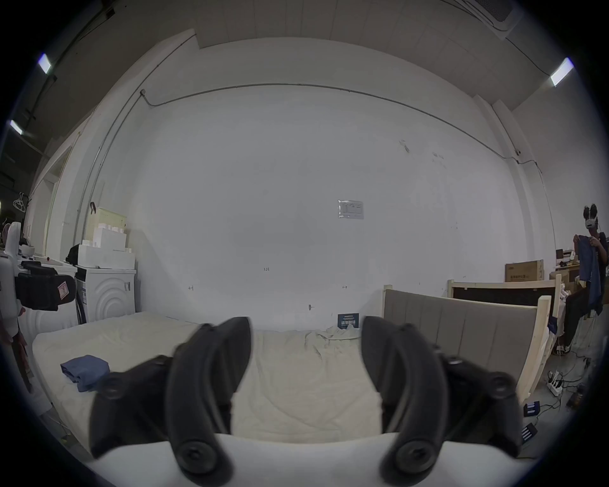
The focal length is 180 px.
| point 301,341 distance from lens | 100.1 cm |
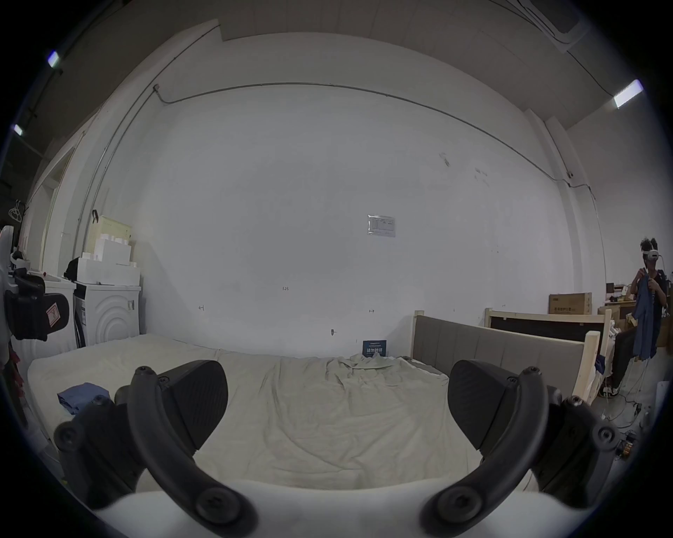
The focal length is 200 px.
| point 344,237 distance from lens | 141.8 cm |
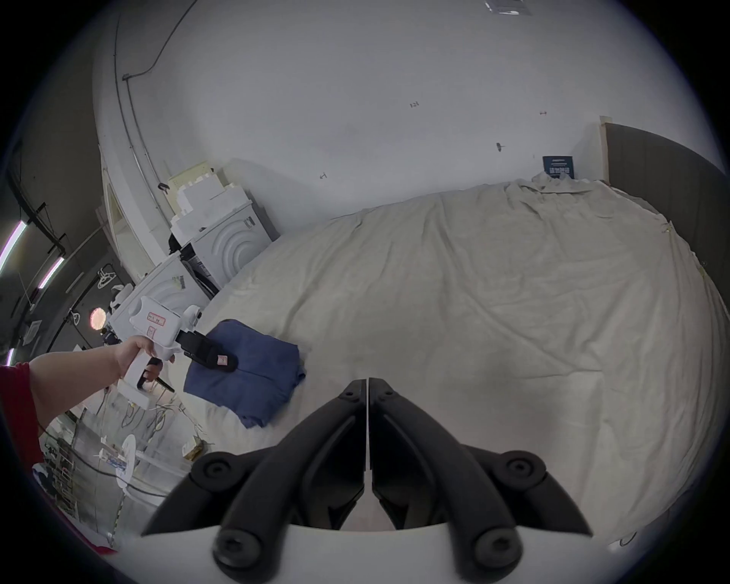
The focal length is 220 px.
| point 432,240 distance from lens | 58.1 cm |
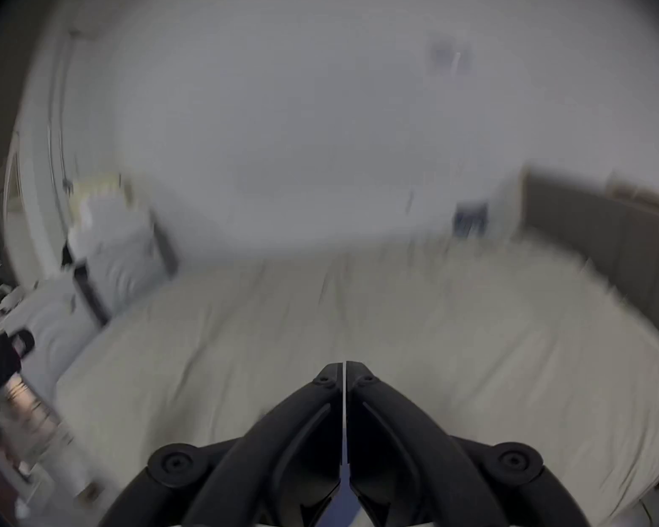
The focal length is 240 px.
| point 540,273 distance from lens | 53.7 cm |
